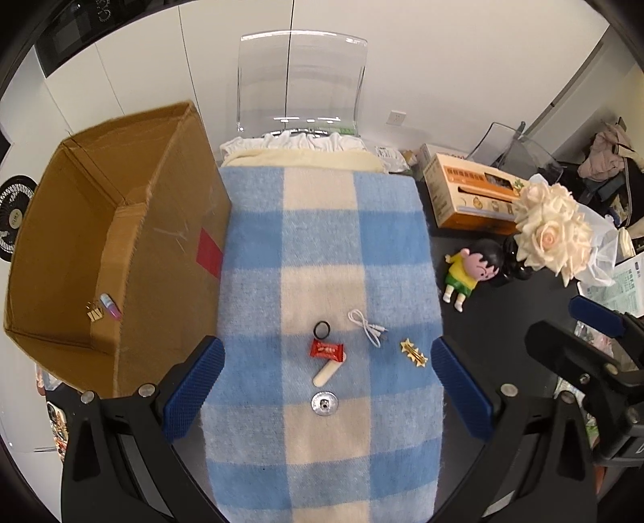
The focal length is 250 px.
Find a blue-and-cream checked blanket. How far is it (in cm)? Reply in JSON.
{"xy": [318, 244], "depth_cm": 39.5}
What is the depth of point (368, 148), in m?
1.216
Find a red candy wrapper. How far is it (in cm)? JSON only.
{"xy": [329, 351], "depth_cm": 33.2}
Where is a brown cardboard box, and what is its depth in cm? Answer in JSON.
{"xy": [128, 213], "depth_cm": 35.2}
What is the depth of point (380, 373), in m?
0.344
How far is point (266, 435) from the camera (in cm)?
29.0
